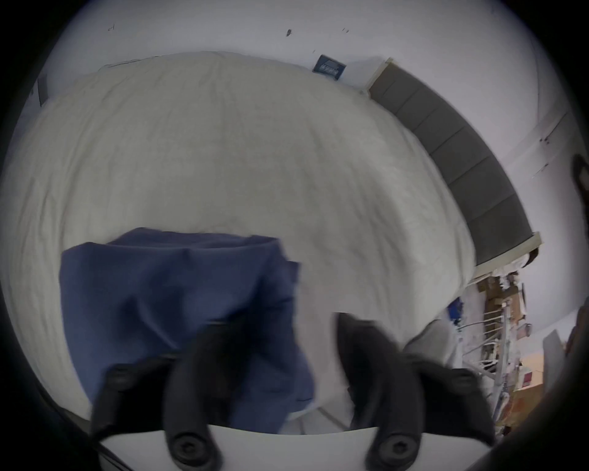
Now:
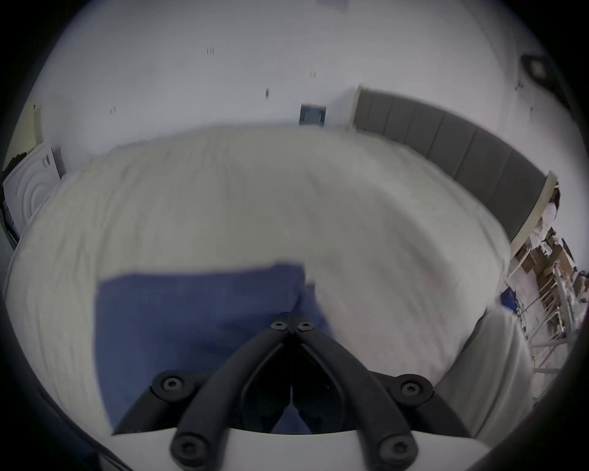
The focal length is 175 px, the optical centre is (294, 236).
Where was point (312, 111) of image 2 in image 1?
[330, 64]
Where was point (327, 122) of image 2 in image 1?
[342, 80]
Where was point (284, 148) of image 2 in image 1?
[293, 95]
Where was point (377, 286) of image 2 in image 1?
[354, 272]
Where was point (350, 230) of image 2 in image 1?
[342, 206]
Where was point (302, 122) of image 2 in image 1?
[316, 71]
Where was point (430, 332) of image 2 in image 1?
[387, 325]
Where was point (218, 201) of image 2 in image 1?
[209, 140]
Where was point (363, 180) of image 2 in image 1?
[365, 155]
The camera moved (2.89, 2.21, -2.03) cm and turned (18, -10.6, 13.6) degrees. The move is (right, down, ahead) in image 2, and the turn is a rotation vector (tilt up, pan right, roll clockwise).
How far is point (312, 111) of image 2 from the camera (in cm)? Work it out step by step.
In image 1: (330, 64)
Lens distortion: too large to triangulate
Depth by eye ~ 95.6 cm
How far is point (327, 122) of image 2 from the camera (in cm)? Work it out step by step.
In image 1: (342, 80)
Lens distortion: too large to triangulate
Depth by eye ~ 103.6 cm
